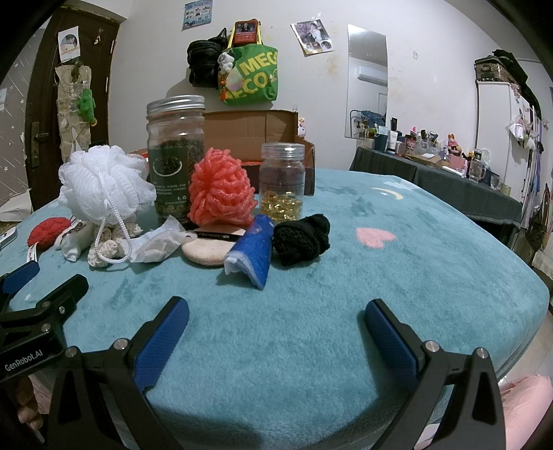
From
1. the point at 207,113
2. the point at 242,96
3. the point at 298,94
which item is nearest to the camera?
the point at 207,113

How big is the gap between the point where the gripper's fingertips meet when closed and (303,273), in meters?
0.026

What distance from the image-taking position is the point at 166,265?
14.3 cm

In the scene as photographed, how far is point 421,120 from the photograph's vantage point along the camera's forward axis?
110.0 cm

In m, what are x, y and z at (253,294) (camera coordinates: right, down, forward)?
(-0.014, 0.032, 0.124)

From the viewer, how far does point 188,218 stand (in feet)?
0.619

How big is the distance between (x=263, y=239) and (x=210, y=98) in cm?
135.1

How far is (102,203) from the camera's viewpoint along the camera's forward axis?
11.8 cm

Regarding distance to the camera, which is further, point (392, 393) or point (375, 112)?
point (375, 112)

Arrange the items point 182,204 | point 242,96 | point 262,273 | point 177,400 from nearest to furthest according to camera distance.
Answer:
point 177,400 < point 262,273 < point 182,204 < point 242,96

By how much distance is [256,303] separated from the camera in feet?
0.385

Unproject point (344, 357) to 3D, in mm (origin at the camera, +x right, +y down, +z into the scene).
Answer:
(32, 55, 86)

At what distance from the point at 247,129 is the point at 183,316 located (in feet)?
1.611

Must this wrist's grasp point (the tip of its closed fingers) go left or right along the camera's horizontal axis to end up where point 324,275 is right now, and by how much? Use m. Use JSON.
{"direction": "right", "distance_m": 0.031}

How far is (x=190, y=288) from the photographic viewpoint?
124 mm

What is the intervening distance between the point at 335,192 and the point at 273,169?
0.554 ft

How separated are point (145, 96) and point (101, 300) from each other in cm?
159.6

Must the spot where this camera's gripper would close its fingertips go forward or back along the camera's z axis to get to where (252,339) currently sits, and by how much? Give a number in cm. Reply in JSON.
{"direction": "back", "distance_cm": 3.4}

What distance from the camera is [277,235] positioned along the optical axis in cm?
14.6

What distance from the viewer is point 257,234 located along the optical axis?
14.5 cm

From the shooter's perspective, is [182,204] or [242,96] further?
[242,96]

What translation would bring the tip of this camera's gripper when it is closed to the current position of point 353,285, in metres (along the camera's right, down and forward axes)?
(0.050, -0.007, 0.004)

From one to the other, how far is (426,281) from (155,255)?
0.673ft

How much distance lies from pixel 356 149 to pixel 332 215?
1250 mm

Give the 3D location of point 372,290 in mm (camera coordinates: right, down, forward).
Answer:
(63, 33, 127)

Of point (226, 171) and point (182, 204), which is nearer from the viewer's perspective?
point (226, 171)

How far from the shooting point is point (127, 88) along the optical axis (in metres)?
0.948
